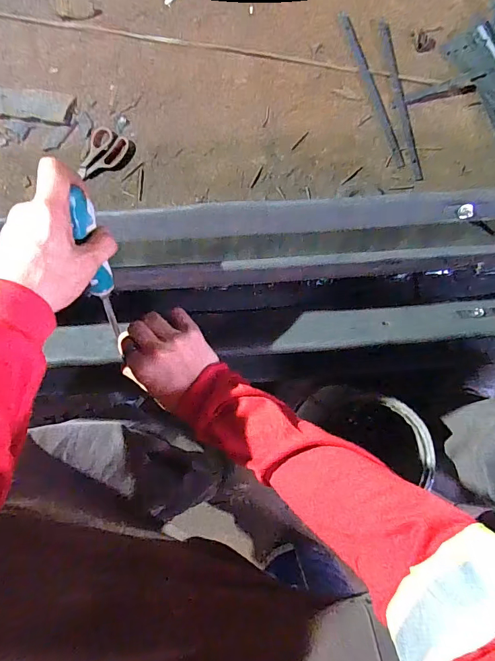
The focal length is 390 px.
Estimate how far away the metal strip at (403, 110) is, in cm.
77.5
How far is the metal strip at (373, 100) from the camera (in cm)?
77.8
